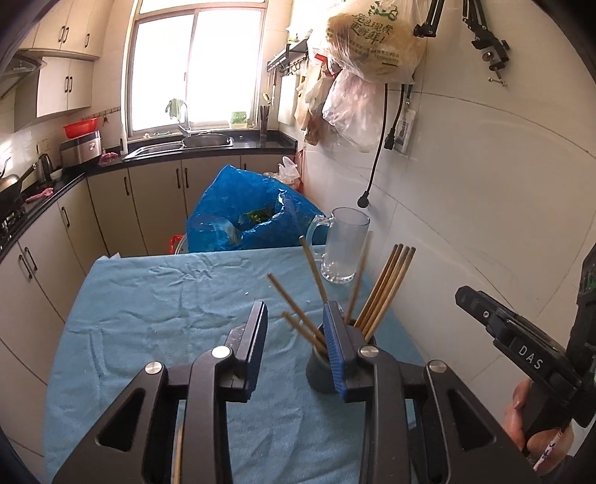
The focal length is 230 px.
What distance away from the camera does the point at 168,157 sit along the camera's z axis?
1.129 m

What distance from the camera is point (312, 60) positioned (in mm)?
617

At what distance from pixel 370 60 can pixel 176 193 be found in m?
1.295

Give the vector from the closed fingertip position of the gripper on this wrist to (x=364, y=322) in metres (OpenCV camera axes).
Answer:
(0.089, 0.060, 0.148)

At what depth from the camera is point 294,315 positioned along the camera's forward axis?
41.1cm

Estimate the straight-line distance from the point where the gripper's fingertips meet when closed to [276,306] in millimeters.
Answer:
305

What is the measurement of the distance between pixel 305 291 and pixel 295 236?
0.780 feet

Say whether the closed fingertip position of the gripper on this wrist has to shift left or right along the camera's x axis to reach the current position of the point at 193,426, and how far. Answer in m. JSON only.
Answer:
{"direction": "left", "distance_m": 0.029}

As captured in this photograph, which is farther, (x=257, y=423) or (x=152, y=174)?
(x=152, y=174)

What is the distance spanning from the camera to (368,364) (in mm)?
75

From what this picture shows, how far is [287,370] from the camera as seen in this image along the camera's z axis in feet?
1.049

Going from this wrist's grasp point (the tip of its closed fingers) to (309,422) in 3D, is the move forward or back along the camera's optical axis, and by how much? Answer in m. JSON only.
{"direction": "forward", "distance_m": 0.121}

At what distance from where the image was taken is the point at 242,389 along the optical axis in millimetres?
68

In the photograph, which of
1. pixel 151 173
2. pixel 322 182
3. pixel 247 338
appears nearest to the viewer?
pixel 247 338

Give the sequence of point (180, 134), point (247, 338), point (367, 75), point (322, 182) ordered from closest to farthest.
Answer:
point (247, 338), point (367, 75), point (322, 182), point (180, 134)

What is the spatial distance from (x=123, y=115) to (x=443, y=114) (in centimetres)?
208.6

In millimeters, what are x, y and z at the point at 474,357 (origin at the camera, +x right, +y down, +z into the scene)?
(367, 224, 323)

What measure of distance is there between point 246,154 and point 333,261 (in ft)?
3.490

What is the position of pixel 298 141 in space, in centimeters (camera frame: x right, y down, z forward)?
(1.8, -65.1, 127.2)

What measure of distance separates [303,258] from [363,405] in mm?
362

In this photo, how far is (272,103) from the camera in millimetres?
1445

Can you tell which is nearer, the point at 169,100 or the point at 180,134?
the point at 169,100

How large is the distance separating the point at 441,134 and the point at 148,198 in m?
1.517

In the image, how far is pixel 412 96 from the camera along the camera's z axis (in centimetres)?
41.8

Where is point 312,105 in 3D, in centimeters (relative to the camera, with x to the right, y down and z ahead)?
(6.4, -55.8, 75.9)

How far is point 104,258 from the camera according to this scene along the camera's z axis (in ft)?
1.522

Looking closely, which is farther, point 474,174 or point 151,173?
point 151,173
